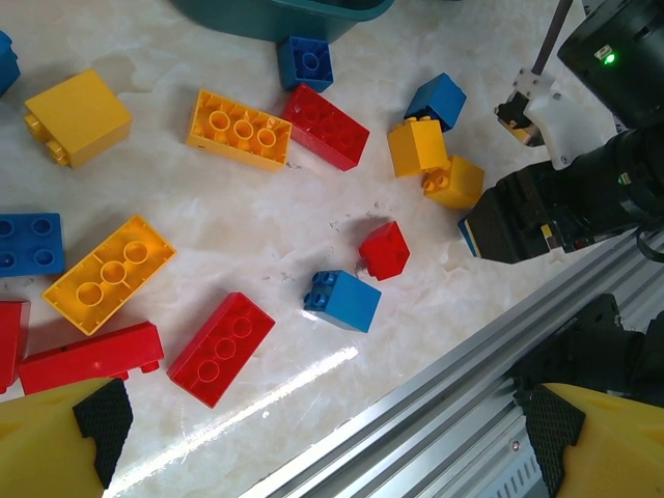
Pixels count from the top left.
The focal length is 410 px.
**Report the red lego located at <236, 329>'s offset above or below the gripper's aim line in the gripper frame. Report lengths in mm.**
down: 81

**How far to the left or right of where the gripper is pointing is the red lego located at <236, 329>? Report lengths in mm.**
left: 57

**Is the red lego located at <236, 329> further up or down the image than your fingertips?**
up

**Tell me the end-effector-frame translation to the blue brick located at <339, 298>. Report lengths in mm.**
right: 8, then down: 78, then forward: 166

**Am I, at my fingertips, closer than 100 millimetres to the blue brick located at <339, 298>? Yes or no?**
no

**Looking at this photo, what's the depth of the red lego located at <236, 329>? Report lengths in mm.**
252

